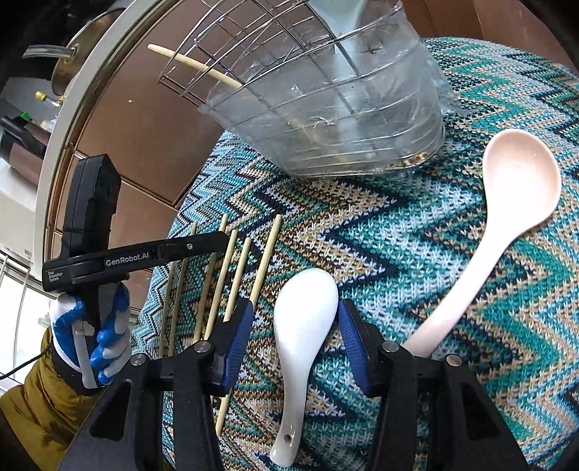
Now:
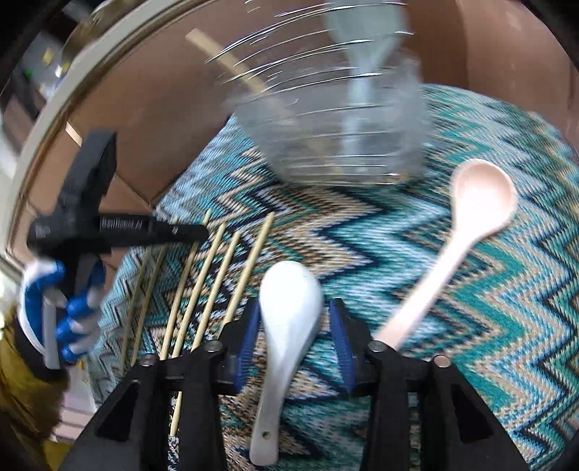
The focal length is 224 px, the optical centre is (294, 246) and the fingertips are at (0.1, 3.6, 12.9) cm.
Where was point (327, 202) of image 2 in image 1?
[335, 196]
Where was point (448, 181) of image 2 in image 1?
[478, 157]
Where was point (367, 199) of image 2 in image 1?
[381, 189]
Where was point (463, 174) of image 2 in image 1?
[493, 148]
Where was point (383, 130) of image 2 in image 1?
[386, 105]
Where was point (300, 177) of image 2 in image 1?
[303, 170]
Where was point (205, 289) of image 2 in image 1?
[223, 300]
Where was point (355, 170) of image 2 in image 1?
[361, 157]
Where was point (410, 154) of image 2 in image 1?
[426, 128]
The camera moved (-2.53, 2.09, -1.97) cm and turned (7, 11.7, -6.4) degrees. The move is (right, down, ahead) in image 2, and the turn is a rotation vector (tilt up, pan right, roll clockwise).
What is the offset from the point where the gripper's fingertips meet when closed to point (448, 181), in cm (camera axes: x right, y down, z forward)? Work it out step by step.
Same point in image 1: (478, 157)
Lens distortion: too large to triangulate
Estimated depth ~ 13.8 cm
Right of the camera ~ 11.9 cm
Down from the camera ~ -5.0 cm
From the fingertips = (right, down, depth) - fingertips = (11.9, -5.0, 13.8) - (0.1, 3.6, 12.9) = (11.8, -8.6, 0.9) cm
Would closing now pinch that exact spot? no
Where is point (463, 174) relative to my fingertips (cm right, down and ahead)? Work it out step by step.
Same point in image 1: (493, 148)
Lens distortion: too large to triangulate
Estimated depth ~ 11.2 cm
Right of the camera ~ 11.2 cm
Down from the camera ~ -4.8 cm
From the fingertips = (right, down, depth) - fingertips = (11.2, -4.8, 11.2) - (0.1, 3.6, 12.9) = (11.1, -8.4, -1.7) cm
Would closing now pinch that exact spot? no
